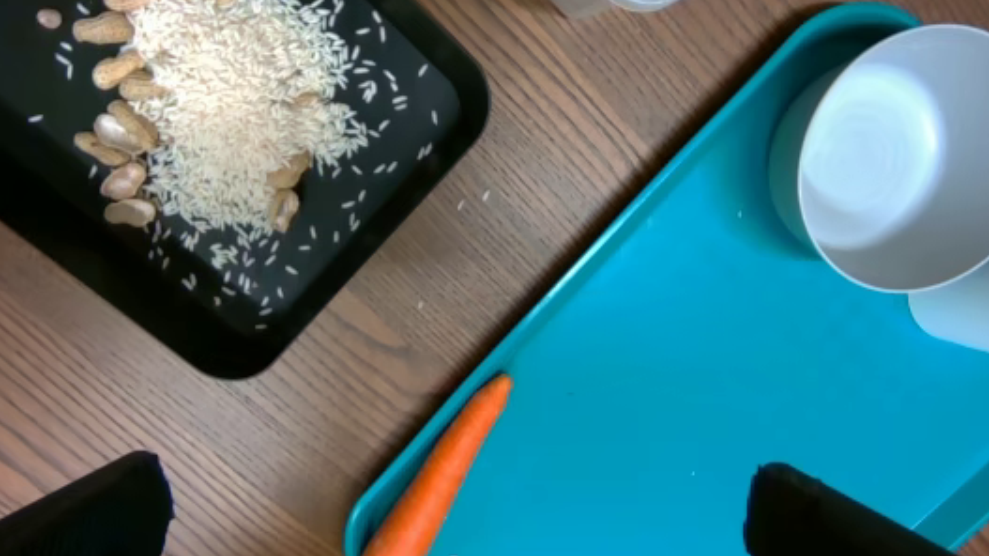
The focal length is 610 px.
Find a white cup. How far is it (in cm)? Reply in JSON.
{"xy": [911, 145], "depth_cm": 31.4}
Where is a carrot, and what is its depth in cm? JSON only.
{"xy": [396, 549], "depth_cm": 32.0}
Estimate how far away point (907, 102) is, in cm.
30.8
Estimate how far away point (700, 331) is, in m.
0.335
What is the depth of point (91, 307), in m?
0.308
